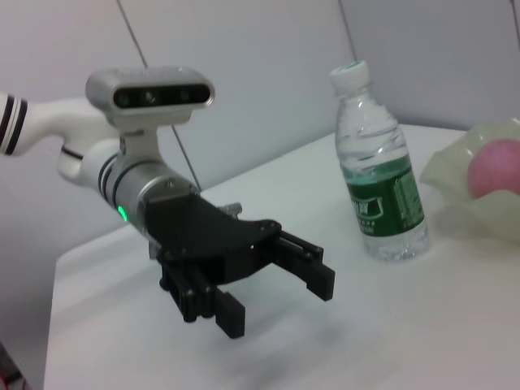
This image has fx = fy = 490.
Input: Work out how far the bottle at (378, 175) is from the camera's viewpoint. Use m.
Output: It's 0.404 m away.
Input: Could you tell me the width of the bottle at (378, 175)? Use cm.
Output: Around 5.6 cm, I'd say.
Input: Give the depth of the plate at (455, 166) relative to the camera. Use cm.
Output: Looks like 48.7 cm.
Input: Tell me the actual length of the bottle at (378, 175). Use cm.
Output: 17.4 cm.
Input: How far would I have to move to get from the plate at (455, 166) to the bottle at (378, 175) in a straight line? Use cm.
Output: Around 12.6 cm, point to point.
